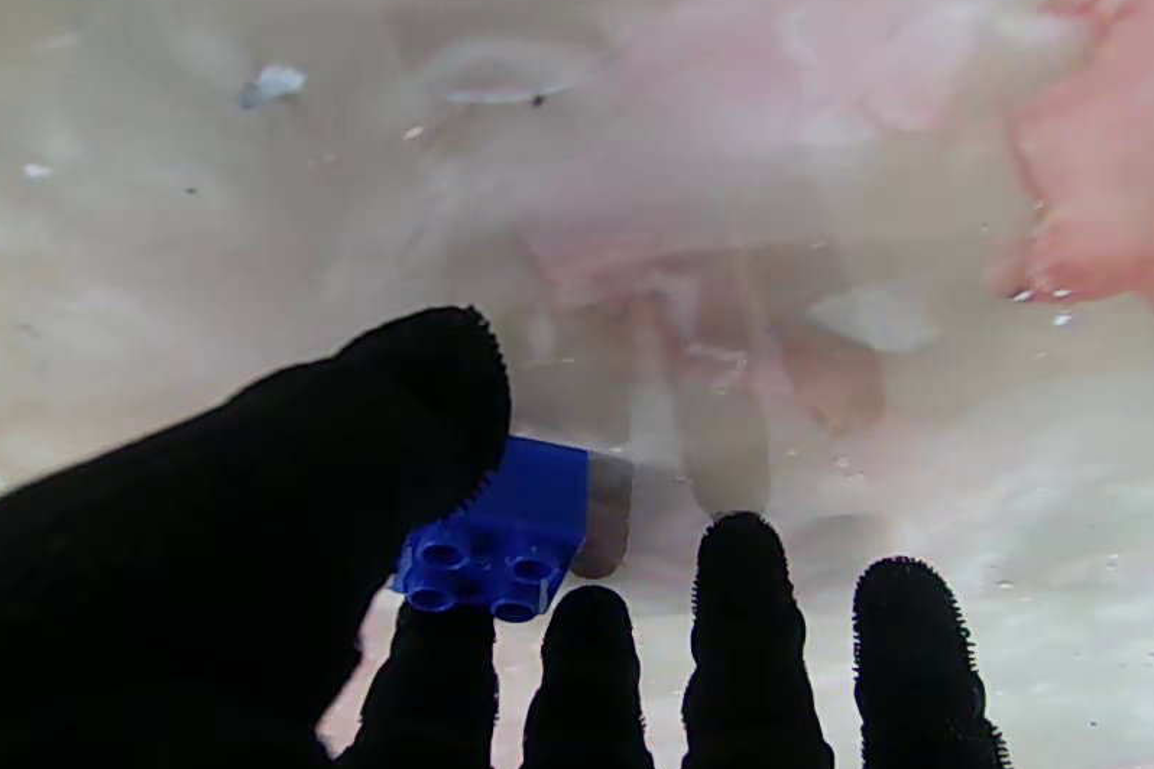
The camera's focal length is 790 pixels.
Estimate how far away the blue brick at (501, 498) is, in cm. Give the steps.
Physical span ≈ 3.5 cm
Edges: (479, 607), (515, 435)
Span in the image = √((515 - 479)² + (607 - 435)²) = 176 px
Distance = focal length × physical span / span in the image = 790 × 3.5 / 176 = 15.7 cm
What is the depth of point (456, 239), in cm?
12.2
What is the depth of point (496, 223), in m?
0.119
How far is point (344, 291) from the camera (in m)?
0.129
